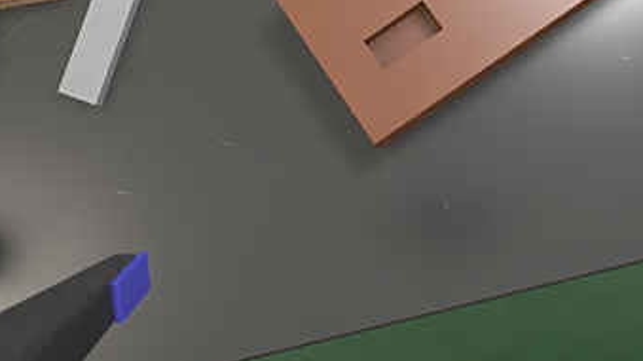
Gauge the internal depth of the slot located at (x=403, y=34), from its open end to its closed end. 13 millimeters
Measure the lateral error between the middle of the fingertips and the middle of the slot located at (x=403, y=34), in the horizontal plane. 104 millimeters
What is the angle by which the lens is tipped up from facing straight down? 10°
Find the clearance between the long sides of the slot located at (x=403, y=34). 20 millimeters
